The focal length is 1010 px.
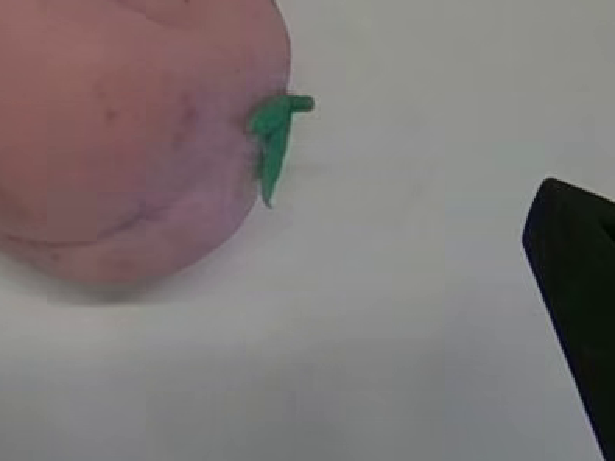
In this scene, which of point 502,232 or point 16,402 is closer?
point 16,402

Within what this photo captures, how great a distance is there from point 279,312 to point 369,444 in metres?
0.028

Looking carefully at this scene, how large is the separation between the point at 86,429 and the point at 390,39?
90 mm

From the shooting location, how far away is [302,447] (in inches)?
7.12

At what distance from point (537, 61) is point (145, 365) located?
9.3 centimetres

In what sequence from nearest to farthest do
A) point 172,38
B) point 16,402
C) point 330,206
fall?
point 172,38, point 16,402, point 330,206

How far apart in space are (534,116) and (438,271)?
0.035m

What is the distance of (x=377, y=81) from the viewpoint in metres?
0.194

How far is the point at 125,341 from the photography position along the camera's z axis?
0.173 m

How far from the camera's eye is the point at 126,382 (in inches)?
6.78

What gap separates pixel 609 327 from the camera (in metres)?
0.115

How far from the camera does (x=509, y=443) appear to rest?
0.193m

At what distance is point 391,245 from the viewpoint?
0.191 meters

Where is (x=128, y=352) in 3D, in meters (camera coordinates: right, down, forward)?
(-0.031, 0.021, 0.173)

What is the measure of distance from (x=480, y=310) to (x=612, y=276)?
80 mm

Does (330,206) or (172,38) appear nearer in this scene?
(172,38)

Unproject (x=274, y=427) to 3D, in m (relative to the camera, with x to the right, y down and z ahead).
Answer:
(-0.006, 0.035, 0.180)

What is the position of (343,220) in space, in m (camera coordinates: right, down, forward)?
(0.005, -0.002, 0.189)

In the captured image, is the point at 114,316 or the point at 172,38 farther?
the point at 114,316

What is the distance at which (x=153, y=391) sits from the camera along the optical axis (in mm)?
174

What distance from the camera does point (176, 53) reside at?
0.444 ft

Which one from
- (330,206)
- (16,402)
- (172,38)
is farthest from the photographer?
(330,206)

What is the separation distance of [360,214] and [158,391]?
0.160 feet
